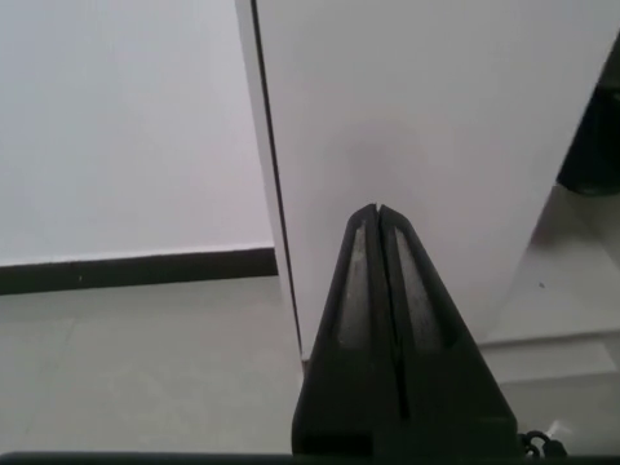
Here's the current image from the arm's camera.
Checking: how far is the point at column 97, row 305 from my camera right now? 75.0 cm
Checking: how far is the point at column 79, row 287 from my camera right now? 76.8 cm
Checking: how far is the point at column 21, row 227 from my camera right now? 69.0 cm
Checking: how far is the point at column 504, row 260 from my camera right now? 39.8 cm
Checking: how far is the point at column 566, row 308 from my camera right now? 53.8 cm
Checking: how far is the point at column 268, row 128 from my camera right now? 27.6 cm
